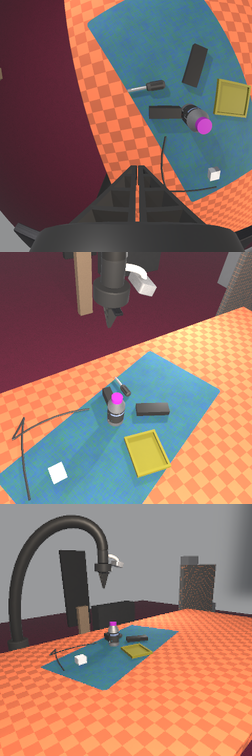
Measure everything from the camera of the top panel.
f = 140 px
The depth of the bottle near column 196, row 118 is 244mm.
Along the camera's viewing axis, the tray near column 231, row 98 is 296mm out.
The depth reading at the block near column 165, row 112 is 306mm.
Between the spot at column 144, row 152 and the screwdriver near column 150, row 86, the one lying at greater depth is the spot at column 144, row 152.
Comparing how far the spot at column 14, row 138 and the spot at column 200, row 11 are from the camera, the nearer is the spot at column 200, row 11.
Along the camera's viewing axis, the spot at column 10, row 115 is 1287mm out.
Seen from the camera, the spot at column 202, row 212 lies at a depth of 438mm.
